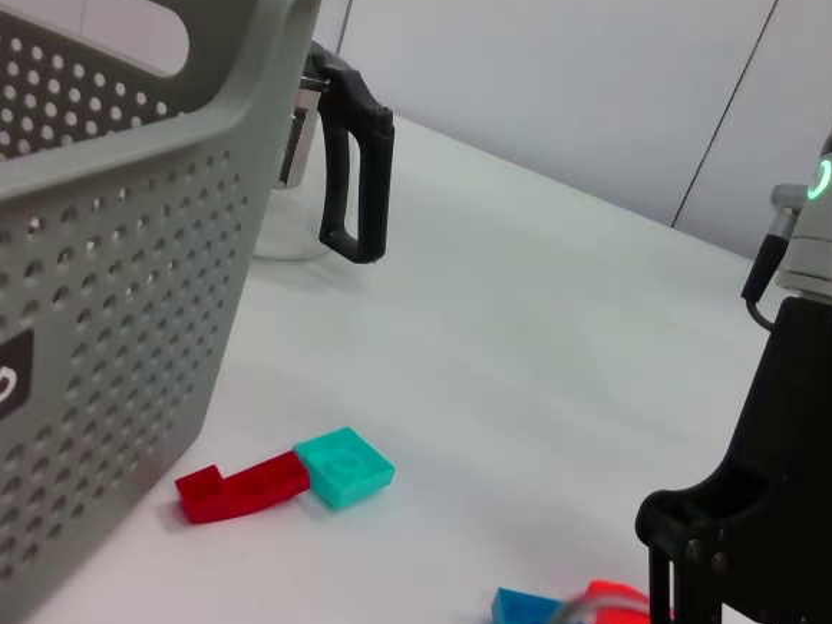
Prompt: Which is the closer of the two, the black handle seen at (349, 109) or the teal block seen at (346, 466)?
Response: That's the teal block.

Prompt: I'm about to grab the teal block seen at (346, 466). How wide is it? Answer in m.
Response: roughly 0.031 meters

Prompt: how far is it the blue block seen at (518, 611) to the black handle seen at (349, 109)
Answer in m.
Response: ~0.283 meters

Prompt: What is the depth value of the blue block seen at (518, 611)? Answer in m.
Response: Depth: 0.324 meters.

